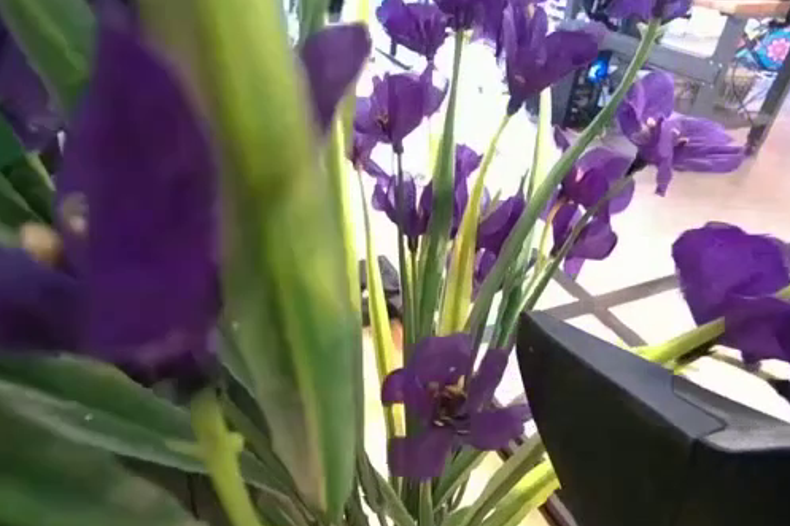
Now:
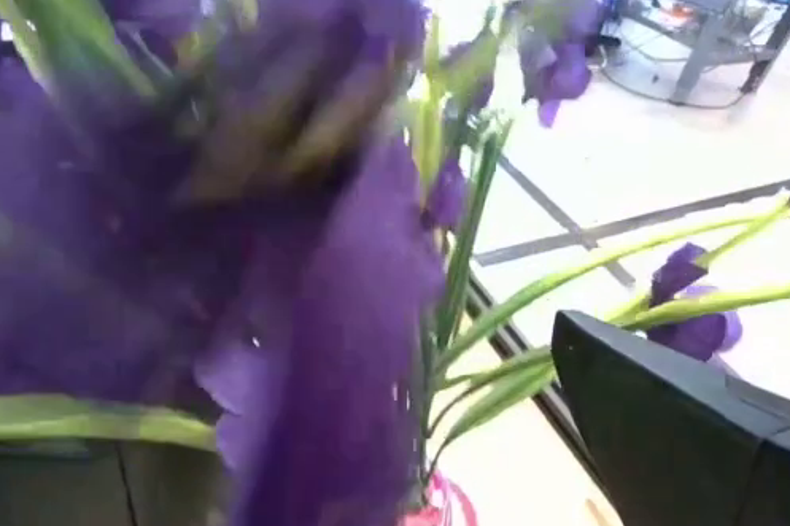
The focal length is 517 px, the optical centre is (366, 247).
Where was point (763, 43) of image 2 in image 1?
[757, 109]
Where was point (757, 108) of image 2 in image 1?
[760, 171]
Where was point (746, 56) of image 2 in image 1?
[742, 121]
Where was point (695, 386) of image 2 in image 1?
on the gripper
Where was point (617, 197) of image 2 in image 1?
[627, 264]
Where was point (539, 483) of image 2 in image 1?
out of view
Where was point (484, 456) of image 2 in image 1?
out of view
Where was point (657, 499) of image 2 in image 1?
on the gripper
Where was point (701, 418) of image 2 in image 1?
on the gripper
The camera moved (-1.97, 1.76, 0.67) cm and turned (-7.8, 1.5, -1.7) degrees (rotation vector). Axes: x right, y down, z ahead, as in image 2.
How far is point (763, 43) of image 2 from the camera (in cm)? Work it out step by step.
In image 1: (757, 109)
Lens distortion: small
Without the rotation = (757, 109) rotated by (7.8, -1.5, 1.7) degrees = (758, 46)
Shift in x = 758 - 763 = -5 px, too small to triangulate
Estimated depth ≈ 276.3 cm
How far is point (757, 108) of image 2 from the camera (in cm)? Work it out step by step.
In image 1: (760, 171)
Lens distortion: small
Without the rotation = (760, 171) rotated by (7.8, -1.5, 1.7) degrees = (753, 111)
Shift in x = 753 - 757 = -4 px, too small to triangulate
Estimated depth ≈ 278.6 cm
